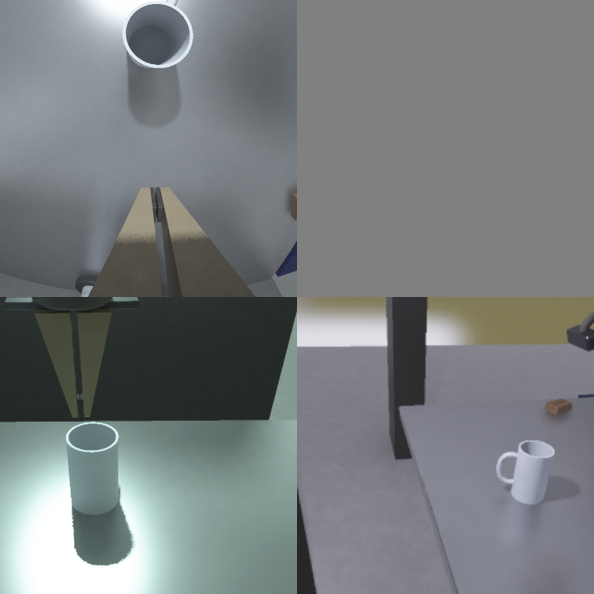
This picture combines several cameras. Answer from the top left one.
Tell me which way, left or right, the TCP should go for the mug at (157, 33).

Right

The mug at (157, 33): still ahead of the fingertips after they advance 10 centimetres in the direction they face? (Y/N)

Y

